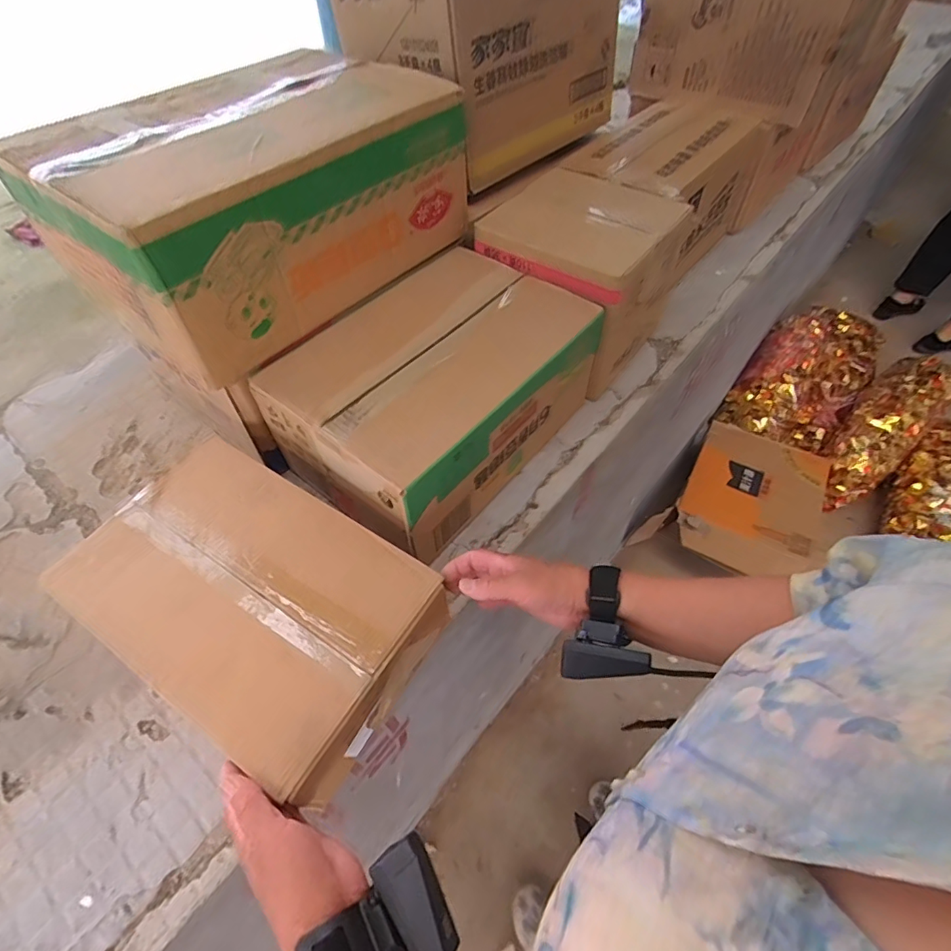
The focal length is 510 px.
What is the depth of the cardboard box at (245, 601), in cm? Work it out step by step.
Endpoints: (136, 494), (385, 717)
Physical size ≈ 33.8 cm
Apparent size = √((385 − 136)² + (717 − 494)²) = 334 px
Depth = focal length × physical size / apparent size = 510 × 33.8 / 334 = 51.6 cm
